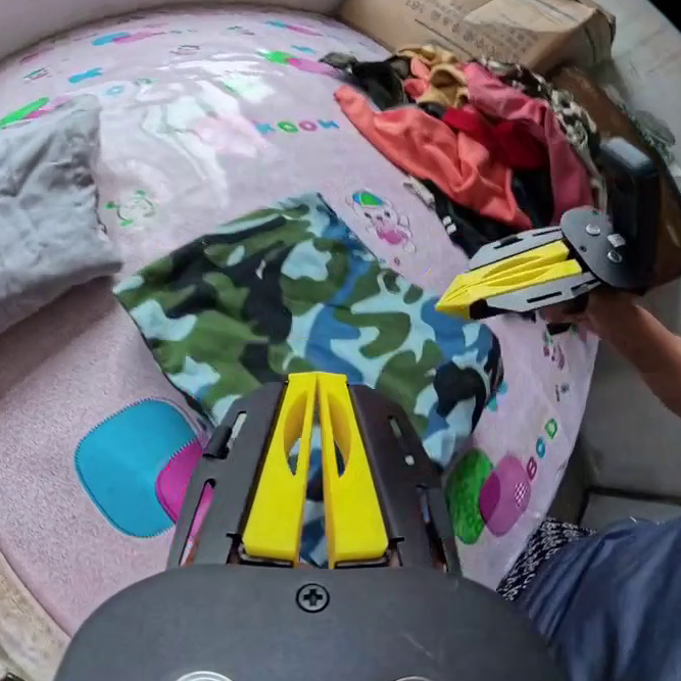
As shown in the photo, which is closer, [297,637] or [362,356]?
[297,637]

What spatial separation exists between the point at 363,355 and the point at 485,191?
1.725 feet

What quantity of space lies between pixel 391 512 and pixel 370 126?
76.5 cm

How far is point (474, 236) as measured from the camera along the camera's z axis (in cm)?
56.2

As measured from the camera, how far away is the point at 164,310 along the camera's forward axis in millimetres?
251

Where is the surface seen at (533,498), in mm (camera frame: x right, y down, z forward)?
(401, 295, 449)

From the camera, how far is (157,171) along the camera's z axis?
0.348 meters

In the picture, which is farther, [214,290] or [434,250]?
[434,250]

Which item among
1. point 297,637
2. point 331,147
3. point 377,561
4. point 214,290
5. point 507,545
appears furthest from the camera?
point 331,147

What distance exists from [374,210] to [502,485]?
536 millimetres

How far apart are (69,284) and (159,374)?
0.148 metres

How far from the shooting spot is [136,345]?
268 mm

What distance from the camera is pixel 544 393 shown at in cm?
56.8

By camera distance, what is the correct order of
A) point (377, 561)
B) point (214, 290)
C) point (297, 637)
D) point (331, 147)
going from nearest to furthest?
point (297, 637), point (377, 561), point (214, 290), point (331, 147)

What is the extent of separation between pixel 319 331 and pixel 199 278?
0.470 ft

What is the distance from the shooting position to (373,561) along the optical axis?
2.21 inches

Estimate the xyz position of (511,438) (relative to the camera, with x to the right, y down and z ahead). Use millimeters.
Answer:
(326, 170, 470)

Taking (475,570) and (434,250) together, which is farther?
(434,250)

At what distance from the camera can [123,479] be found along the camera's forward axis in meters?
0.215

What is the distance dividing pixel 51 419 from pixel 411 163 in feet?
2.542

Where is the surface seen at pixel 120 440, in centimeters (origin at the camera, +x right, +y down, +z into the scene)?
(-22.6, 9.8, 22.7)

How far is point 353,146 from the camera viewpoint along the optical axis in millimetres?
556

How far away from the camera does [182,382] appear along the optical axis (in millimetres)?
235
